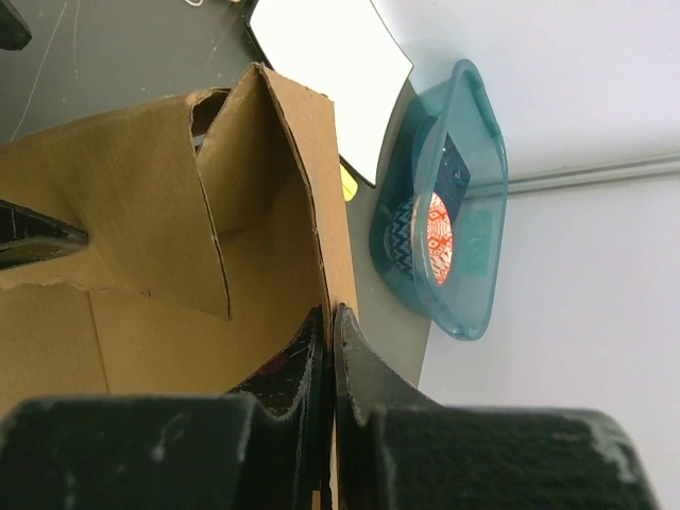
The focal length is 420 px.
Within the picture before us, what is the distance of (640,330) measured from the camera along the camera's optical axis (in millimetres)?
531

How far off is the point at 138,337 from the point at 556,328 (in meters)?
0.555

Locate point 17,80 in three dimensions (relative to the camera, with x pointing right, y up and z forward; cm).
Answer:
(-17.5, 9.7, 22.3)

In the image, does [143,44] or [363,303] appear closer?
[143,44]

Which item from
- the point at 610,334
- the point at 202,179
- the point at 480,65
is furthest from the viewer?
the point at 480,65

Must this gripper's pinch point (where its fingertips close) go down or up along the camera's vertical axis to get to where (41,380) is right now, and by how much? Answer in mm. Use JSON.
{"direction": "down", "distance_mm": 46}

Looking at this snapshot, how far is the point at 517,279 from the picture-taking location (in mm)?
659

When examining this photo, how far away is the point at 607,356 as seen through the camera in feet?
1.753

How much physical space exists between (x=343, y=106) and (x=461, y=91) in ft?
0.832

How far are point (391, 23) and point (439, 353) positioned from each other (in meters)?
0.485

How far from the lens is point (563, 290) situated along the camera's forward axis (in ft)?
2.007

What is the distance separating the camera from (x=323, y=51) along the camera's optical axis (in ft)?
1.369

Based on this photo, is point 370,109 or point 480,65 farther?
point 480,65

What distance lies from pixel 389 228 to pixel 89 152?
391mm

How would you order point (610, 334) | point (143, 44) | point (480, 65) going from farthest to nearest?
1. point (480, 65)
2. point (610, 334)
3. point (143, 44)

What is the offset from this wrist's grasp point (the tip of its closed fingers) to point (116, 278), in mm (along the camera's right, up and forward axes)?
(-83, 12, 11)

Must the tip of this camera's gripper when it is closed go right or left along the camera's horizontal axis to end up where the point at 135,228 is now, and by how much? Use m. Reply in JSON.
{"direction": "left", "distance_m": 0.064}

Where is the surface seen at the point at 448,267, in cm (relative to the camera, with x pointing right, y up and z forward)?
(14.3, -1.1, 54.5)

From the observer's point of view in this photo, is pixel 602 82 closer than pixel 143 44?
No

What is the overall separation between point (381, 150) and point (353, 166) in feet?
0.351

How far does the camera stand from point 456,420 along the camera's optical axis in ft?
0.107

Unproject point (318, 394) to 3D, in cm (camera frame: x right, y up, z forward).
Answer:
(-0.4, -2.5, 7.6)

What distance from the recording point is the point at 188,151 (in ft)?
0.369

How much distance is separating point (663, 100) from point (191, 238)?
2.252 feet

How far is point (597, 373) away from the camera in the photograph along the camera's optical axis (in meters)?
0.529

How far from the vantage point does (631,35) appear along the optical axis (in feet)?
1.668

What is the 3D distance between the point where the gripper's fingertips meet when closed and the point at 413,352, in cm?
46.1
